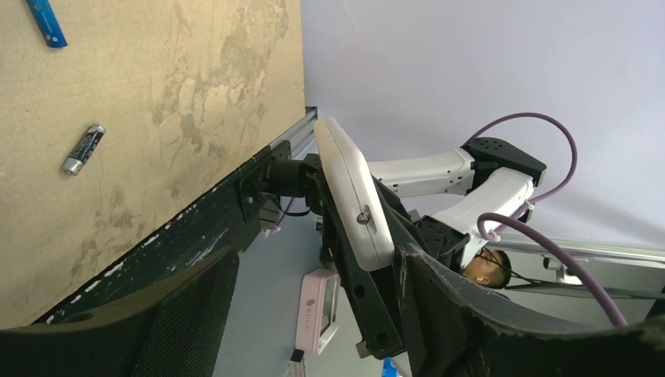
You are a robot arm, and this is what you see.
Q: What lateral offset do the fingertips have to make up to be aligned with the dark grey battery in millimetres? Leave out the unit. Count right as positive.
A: -179
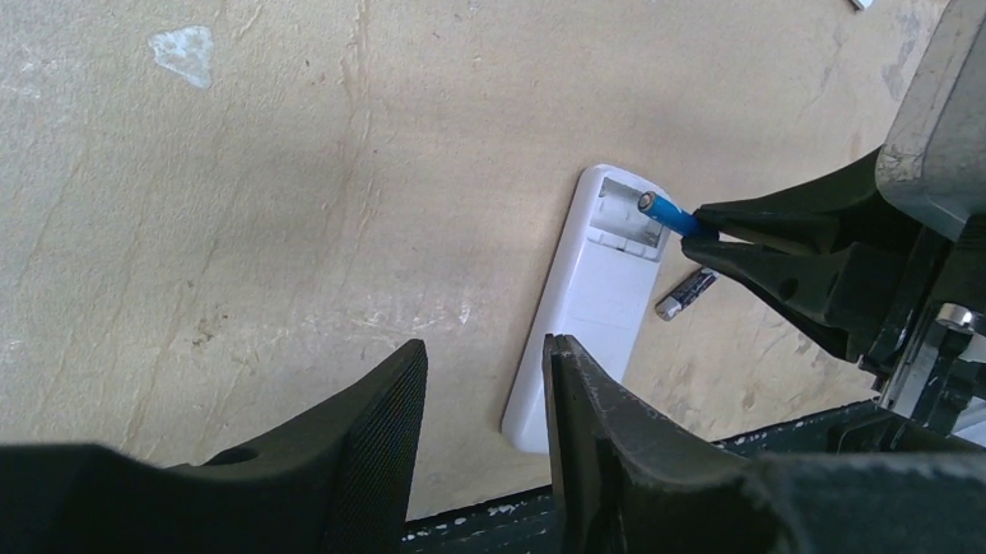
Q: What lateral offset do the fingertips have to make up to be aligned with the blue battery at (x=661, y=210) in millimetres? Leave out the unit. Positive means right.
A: 67
